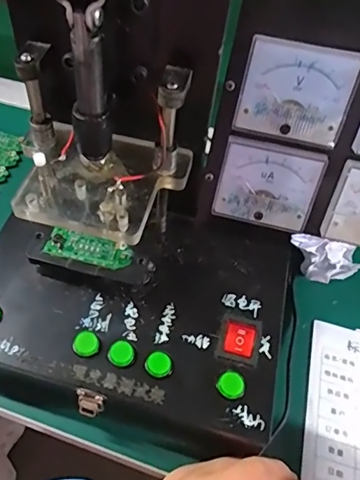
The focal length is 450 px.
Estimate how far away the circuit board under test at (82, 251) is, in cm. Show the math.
Edges: (47, 240), (132, 260)
Real size ≈ 6.1 cm
Size in the image = √((132 - 47)² + (260 - 240)²) = 87 px
Depth = focal length · real size / size in the image = 450 · 6.1 / 87 = 31.6 cm
